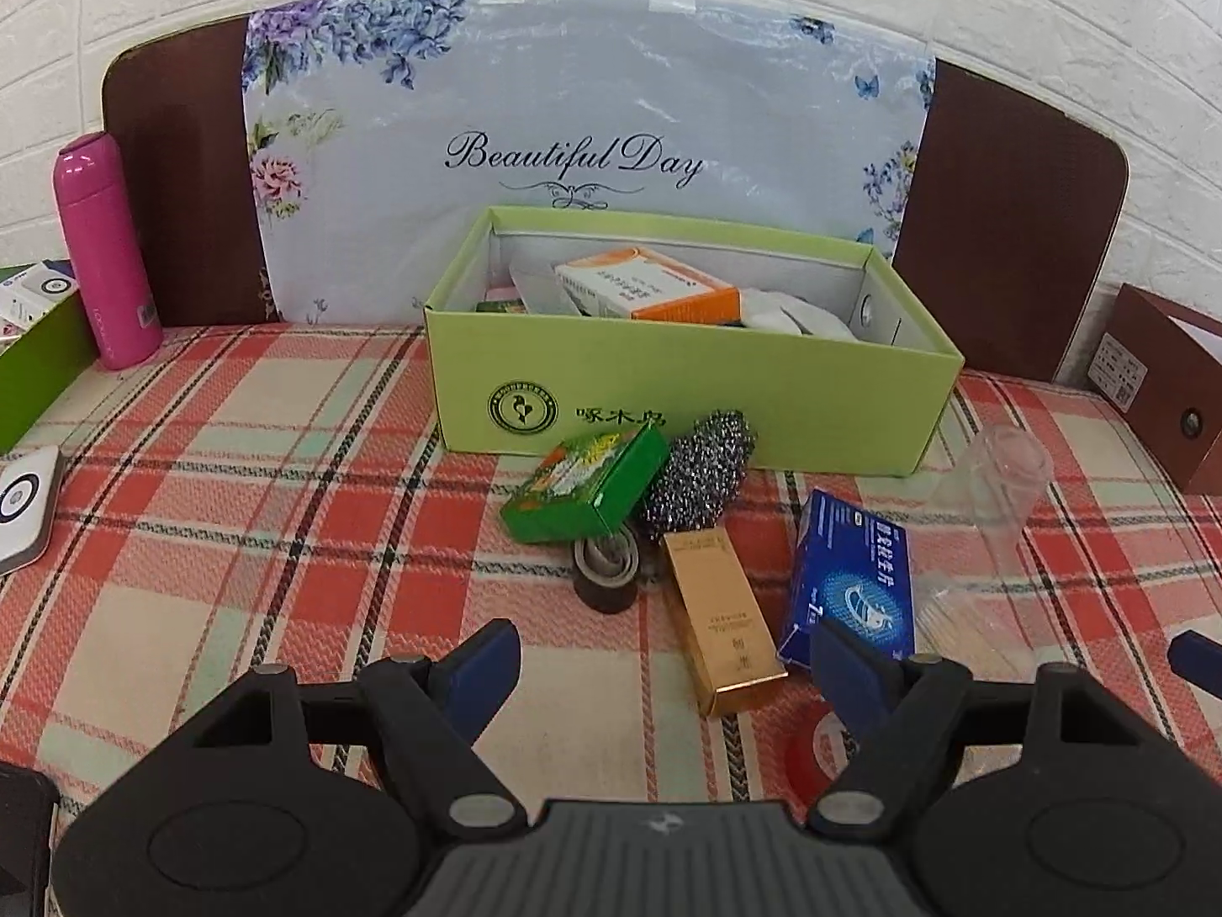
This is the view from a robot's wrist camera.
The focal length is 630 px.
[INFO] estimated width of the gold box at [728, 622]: 3.3 cm
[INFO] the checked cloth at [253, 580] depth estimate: 24.8 cm
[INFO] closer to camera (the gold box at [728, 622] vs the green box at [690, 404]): The gold box
